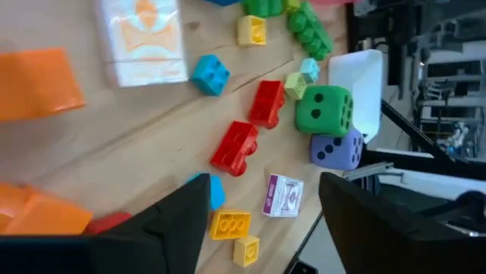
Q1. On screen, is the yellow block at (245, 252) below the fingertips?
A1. Yes.

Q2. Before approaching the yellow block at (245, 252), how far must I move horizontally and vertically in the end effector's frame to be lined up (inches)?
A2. The alignment correction needed for the yellow block at (245, 252) in the gripper's own frame is 0.4 inches to the left and 7.9 inches down.

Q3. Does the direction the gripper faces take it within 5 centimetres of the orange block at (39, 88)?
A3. no

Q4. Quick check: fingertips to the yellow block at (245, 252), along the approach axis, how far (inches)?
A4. About 6.4 inches.

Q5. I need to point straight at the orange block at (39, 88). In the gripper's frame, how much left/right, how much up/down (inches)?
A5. Shift 4.3 inches to the left and 1.5 inches up.

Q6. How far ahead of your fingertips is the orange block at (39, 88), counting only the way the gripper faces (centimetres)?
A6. 2.2 centimetres in the pointing direction.

